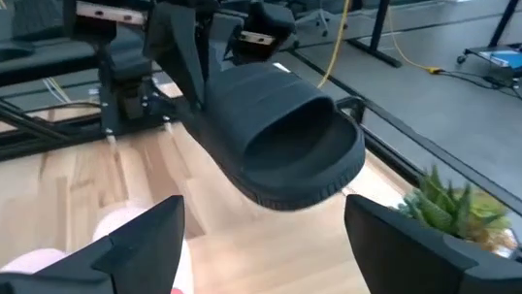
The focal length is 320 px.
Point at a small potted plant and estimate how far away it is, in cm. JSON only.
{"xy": [462, 212], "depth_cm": 31.3}
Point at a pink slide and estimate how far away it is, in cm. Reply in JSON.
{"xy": [33, 261], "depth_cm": 28.5}
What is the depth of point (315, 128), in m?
0.197
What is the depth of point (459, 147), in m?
2.058
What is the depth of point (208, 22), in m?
0.253
